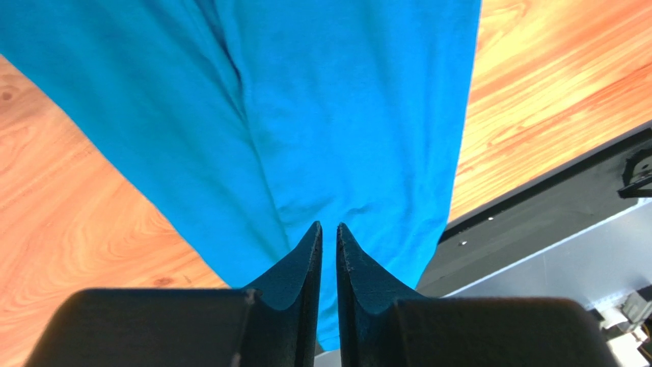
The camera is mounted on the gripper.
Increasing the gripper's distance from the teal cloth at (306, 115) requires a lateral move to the right.
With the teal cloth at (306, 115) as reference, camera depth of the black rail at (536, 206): farther.
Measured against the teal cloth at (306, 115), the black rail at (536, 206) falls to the right in the image.
